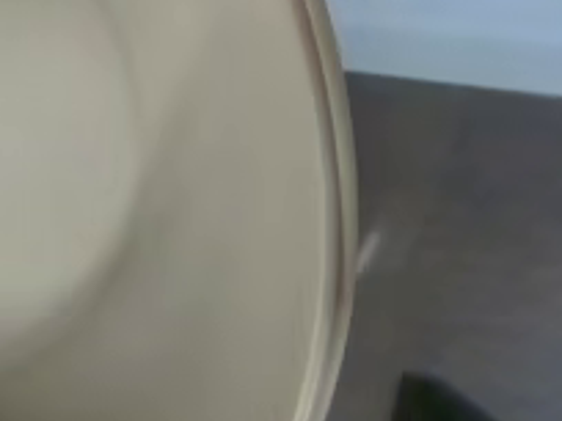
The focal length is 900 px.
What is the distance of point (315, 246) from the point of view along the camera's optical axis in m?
0.121

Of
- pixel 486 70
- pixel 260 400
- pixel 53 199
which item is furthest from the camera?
pixel 53 199

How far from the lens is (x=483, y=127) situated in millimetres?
169

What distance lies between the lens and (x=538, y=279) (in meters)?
0.175

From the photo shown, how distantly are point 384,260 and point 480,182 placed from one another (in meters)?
0.023

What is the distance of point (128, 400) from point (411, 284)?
58 millimetres

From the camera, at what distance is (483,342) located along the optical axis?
183 millimetres

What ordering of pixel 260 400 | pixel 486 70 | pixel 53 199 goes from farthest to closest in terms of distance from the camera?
pixel 53 199
pixel 486 70
pixel 260 400

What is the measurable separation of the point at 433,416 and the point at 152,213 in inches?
3.74

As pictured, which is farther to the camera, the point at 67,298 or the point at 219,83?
the point at 67,298

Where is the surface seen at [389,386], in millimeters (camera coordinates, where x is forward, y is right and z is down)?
(190, 20, 34)

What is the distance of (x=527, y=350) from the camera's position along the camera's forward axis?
0.593ft

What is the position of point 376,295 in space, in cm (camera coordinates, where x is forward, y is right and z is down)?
(18.5, 1.7, 1.6)

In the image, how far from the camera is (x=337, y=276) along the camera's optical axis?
0.404 feet

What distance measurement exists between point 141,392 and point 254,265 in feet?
0.124

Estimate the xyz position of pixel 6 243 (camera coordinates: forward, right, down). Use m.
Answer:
(0.194, -0.060, 0.008)

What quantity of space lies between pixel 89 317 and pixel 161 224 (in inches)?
1.11

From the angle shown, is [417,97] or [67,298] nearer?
[417,97]

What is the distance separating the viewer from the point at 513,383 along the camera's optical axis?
0.184 m

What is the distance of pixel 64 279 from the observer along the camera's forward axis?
0.191 metres

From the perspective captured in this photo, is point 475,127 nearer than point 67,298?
Yes

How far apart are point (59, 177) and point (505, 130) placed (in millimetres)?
87

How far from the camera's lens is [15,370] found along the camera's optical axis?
19.6 centimetres
